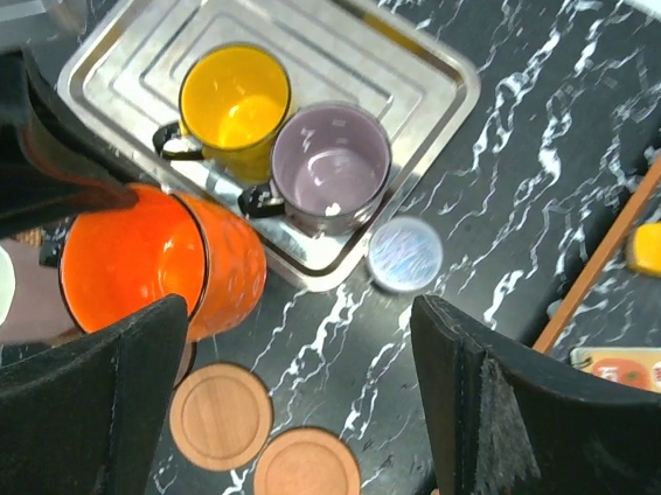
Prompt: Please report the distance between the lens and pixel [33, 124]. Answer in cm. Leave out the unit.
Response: 14.8

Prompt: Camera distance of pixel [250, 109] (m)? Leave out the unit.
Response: 0.425

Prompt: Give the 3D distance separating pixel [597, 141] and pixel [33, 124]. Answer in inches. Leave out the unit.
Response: 17.1

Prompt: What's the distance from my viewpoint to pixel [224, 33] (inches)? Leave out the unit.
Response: 17.9

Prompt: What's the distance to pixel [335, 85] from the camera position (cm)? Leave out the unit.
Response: 43.8

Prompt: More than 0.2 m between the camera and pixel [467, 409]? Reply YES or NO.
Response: NO

